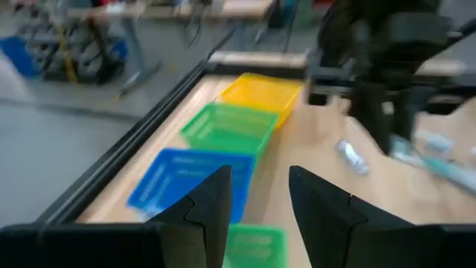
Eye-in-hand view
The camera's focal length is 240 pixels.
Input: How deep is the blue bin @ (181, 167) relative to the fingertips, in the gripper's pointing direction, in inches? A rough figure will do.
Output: 10
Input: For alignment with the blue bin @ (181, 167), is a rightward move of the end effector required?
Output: Nope
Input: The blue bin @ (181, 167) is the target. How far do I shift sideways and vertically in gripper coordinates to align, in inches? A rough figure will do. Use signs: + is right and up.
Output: -4, -5
